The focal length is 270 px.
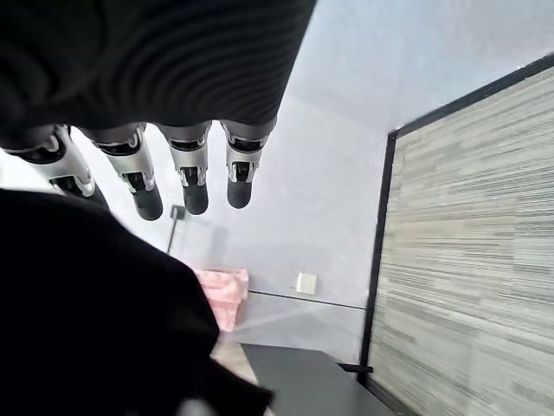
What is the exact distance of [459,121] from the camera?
3.333 ft

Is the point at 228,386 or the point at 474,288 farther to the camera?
the point at 474,288

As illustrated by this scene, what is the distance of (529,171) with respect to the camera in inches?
31.50

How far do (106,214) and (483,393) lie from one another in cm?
108.3

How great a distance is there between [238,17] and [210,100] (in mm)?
20

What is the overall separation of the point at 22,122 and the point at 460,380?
1122 millimetres

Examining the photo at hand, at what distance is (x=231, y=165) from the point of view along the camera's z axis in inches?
5.50

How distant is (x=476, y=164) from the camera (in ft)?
3.06

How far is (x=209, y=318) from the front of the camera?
0.12m

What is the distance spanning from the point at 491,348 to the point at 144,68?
107.2 cm

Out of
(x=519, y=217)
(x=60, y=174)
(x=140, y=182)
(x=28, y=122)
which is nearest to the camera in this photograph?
(x=28, y=122)

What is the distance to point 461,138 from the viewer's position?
0.99 m

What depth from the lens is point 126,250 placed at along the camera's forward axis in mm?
70

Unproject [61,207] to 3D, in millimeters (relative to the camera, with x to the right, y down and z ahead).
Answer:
(-46, -3, 62)

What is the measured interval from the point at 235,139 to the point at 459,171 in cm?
112.1

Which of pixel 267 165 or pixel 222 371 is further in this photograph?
pixel 267 165

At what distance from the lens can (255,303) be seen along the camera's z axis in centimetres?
93.0

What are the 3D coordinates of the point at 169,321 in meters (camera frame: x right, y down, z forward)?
(-0.029, 0.031, 0.085)

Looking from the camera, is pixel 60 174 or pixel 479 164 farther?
pixel 479 164

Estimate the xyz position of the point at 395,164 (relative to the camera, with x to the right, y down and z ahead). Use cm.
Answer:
(56.6, -24.4, 117.9)

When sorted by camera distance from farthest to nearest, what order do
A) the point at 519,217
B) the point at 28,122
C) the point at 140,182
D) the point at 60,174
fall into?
the point at 519,217 > the point at 140,182 > the point at 60,174 > the point at 28,122

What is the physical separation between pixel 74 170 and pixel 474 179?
1.14 metres

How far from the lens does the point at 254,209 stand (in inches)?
37.60
